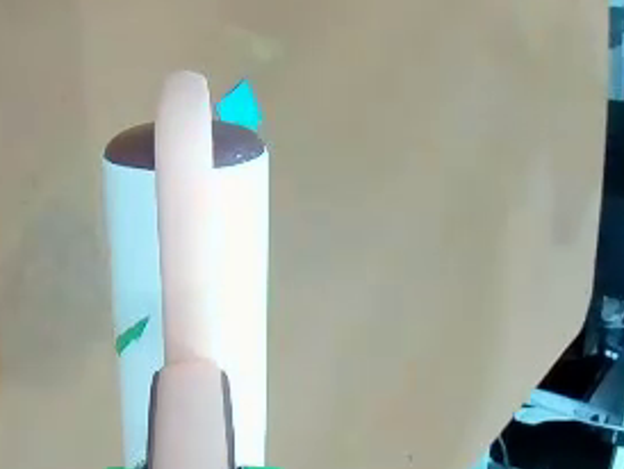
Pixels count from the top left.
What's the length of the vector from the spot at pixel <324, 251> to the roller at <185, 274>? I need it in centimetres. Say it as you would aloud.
Twenty-five centimetres
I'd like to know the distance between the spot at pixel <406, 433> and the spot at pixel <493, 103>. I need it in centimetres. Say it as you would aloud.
Twenty-three centimetres
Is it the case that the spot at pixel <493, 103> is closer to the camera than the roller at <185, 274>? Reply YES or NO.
NO
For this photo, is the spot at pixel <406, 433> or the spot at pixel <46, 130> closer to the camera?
The spot at pixel <46, 130>
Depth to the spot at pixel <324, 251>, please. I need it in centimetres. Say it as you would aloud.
Forty centimetres
